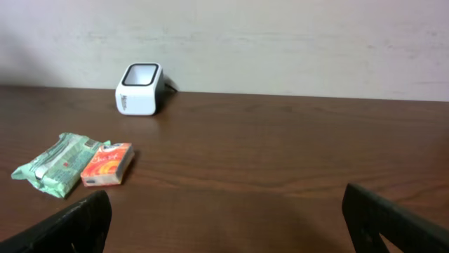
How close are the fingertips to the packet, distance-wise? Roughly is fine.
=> About 33 cm from the packet.
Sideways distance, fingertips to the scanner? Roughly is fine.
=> Roughly 18 cm left.
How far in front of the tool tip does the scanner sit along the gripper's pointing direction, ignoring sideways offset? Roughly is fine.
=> The scanner is 40 cm ahead.
